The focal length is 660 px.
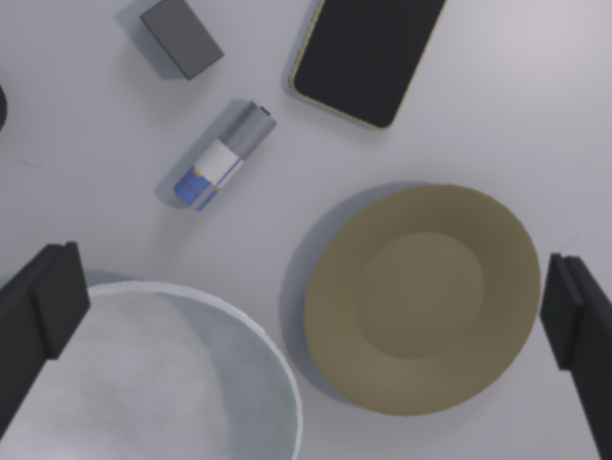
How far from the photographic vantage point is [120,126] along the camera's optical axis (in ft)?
1.29

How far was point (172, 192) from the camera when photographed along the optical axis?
0.41 m

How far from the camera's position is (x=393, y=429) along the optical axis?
1.603 feet

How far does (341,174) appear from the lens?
42.4 cm

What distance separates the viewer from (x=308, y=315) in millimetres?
428

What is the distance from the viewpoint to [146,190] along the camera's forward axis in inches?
16.03

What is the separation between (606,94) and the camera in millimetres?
438

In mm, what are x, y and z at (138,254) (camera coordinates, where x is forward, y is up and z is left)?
(418, -15, 102)

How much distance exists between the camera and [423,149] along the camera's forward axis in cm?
42.8
